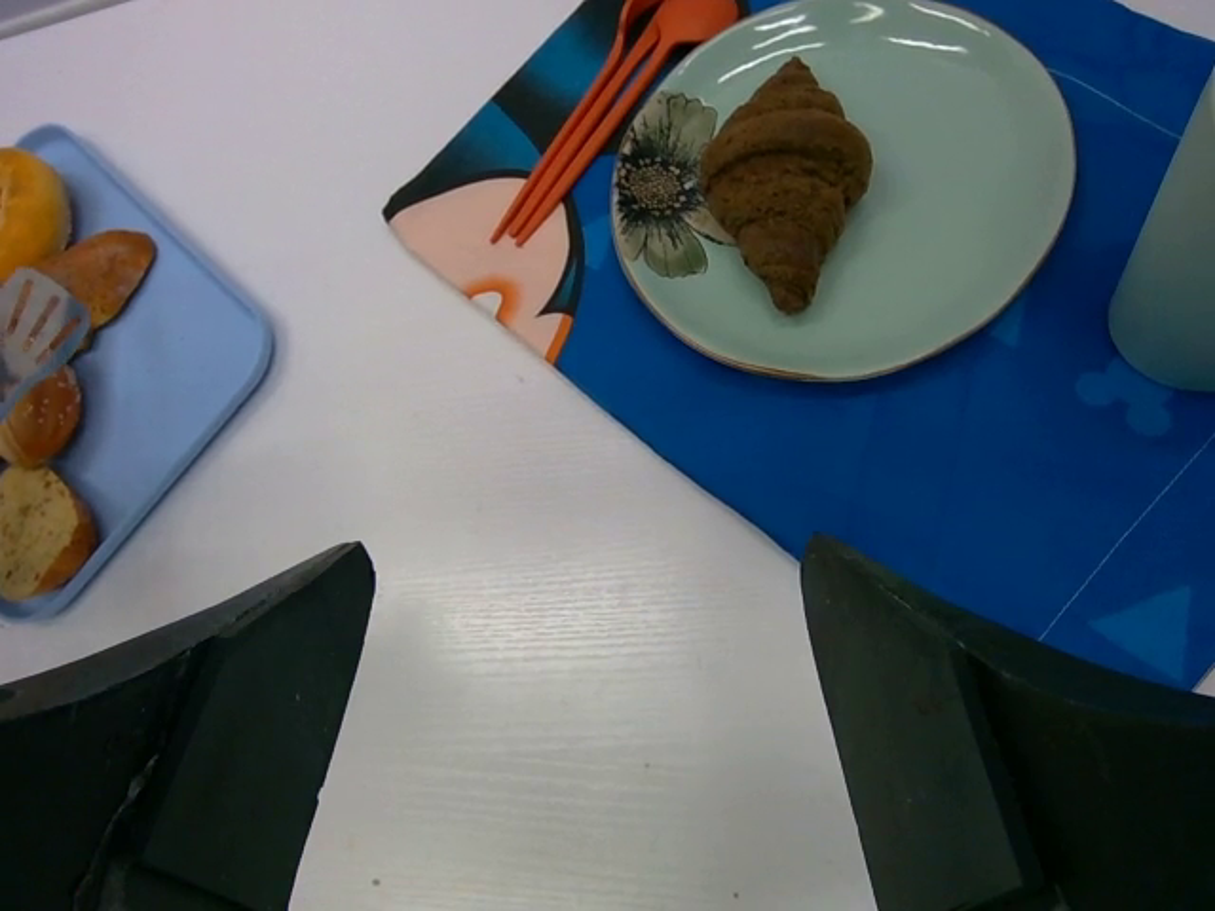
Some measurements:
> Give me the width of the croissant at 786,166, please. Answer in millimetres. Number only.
66
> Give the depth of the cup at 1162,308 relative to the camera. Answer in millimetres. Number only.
256
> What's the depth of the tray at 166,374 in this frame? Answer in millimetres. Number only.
433
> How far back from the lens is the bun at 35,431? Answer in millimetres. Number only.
406
